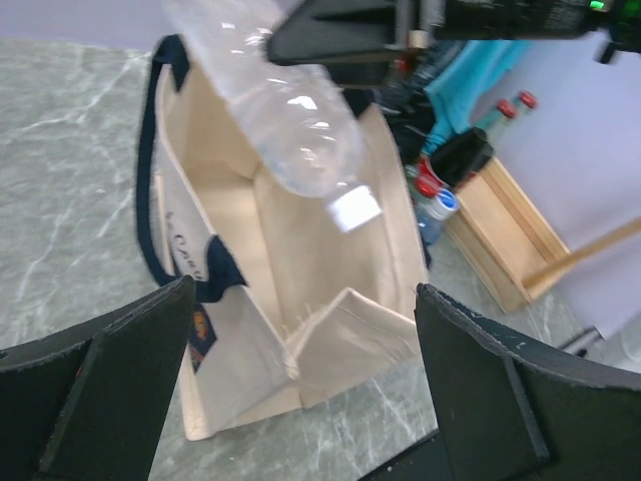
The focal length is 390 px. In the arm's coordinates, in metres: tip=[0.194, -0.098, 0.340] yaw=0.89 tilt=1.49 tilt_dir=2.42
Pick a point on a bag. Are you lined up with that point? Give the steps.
Bag: pixel (270, 330)
Where the gripper would land if lowered vertically: (177, 424)
Error right in the image ≈ 0.011 m
Error up in the image ≈ 0.013 m
Image right, in the arm's axes = (cos(yaw), sin(yaw)) = (cos(0.89), sin(0.89)) = (0.629, 0.777)
Image up, in the arm's axes = (-sin(yaw), cos(yaw)) = (-0.777, 0.629)
Move = error right * image right + error up * image up = 0.011 * (0.629, 0.777) + 0.013 * (-0.777, 0.629) = (-0.003, 0.017) m
Target = tip + move = (0.194, -0.098) + (-0.003, 0.017) = (0.191, -0.081) m
Distance to move = sqrt((-0.003)^2 + 0.017^2) = 0.017 m
Lined up (within 0.02 m)? 0.017 < 0.02, so yes
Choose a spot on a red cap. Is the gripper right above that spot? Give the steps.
Red cap: pixel (506, 107)
Where the gripper would land if lowered vertically: (177, 424)
Error right in the image ≈ 0.264 m
Error up in the image ≈ 0.316 m
Image right, in the arm's axes = (cos(yaw), sin(yaw)) = (cos(0.89), sin(0.89)) = (0.629, 0.777)
Image up, in the arm's axes = (-sin(yaw), cos(yaw)) = (-0.777, 0.629)
Move = error right * image right + error up * image up = 0.264 * (0.629, 0.777) + 0.316 * (-0.777, 0.629) = (-0.079, 0.404) m
Target = tip + move = (0.194, -0.098) + (-0.079, 0.404) = (0.115, 0.306) m
Distance to move = sqrt((-0.079)^2 + 0.404^2) = 0.412 m
Lined up (within 0.02 m)? 0.412 >= 0.02, so no
